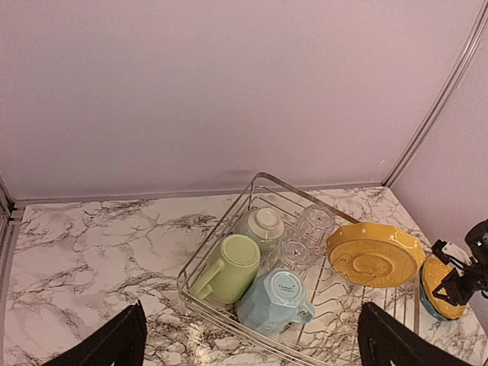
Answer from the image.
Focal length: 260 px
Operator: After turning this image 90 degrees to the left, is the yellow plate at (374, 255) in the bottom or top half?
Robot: top
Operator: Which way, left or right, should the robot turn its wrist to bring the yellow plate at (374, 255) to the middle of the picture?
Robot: right
